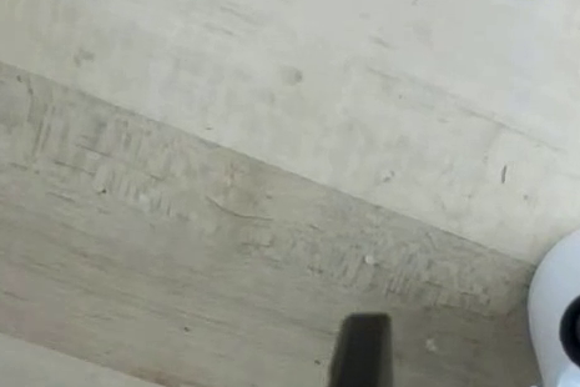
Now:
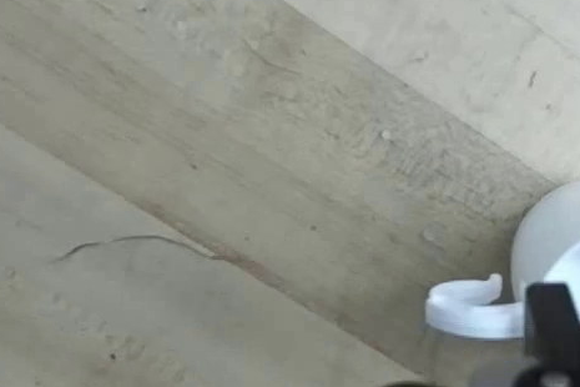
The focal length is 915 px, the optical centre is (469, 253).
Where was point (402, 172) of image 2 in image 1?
[393, 291]
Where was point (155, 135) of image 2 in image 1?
[142, 307]
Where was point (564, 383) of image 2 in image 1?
on the gripper
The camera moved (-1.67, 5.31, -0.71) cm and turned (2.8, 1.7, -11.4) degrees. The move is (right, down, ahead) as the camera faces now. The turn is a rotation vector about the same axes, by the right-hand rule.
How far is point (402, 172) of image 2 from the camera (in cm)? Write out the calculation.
Match in image 1: (393, 291)
Lens distortion: small
Corrected for the turn = (393, 291) rotated by (-2.8, -1.7, 11.4) degrees = (355, 317)
Disparity in y = 317 - 172 = 145 px
Pixels from centre = 317 - 253 = 64 px
Depth = (focal length · move down - pixels from centre · move ahead) / disparity = (915 · 5.31 - 64 · (-0.71)) / 145 = (4858.65 - (-45.44)) / 145 = 4904.09 / 145 = 33.8 cm
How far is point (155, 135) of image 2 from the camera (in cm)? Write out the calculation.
Match in image 1: (142, 307)
Lens distortion: small
Corrected for the turn = (142, 307) rotated by (-2.8, -1.7, 11.4) degrees = (102, 283)
Disparity in y = 283 - 135 = 148 px
Pixels from centre = 283 - 253 = 30 px
Depth = (focal length · move down - pixels from centre · move ahead) / disparity = (915 · 5.31 - 30 · (-0.71)) / 148 = (4858.65 - (-21.3)) / 148 = 4879.95 / 148 = 33.0 cm
